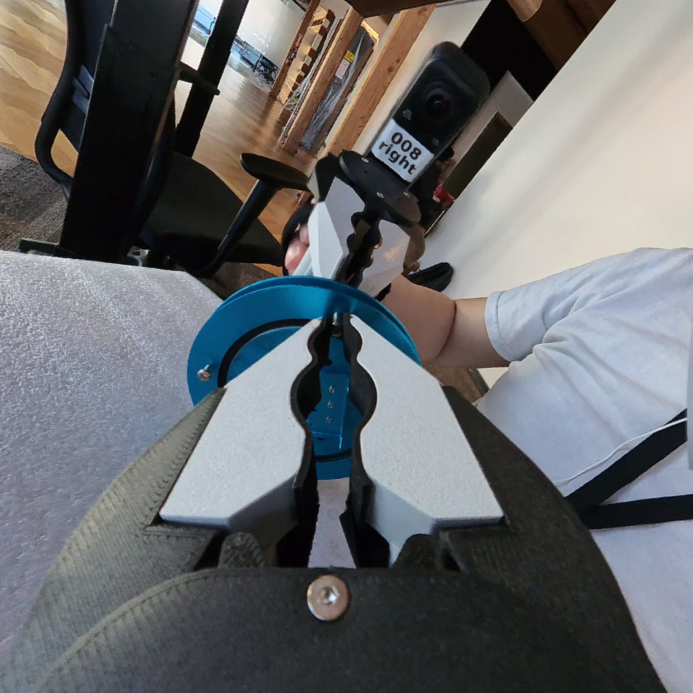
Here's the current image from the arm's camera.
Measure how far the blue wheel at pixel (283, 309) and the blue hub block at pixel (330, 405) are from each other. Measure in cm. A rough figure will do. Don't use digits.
five centimetres

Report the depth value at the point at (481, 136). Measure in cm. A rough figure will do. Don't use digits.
five hundred four centimetres

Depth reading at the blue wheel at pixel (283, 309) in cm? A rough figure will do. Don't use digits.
sixteen centimetres

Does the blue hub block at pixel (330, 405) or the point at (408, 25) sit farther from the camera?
the point at (408, 25)

